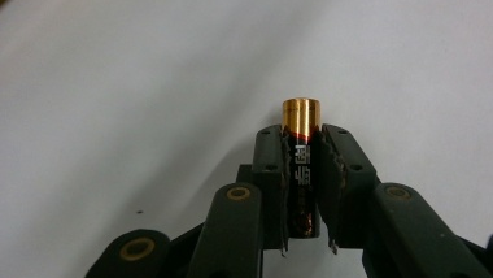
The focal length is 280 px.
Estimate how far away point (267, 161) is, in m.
0.077
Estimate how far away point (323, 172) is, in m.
0.085
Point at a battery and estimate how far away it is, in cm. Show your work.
Position in the image: (300, 124)
Edges: (300, 98), (300, 238)
Apparent size = 238 − 98 = 140 px
Physical size ≈ 4.4 cm
Distance from the camera = focal length × physical size / apparent size = 280 × 4.4 / 140 = 8.8 cm
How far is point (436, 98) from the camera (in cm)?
12.2
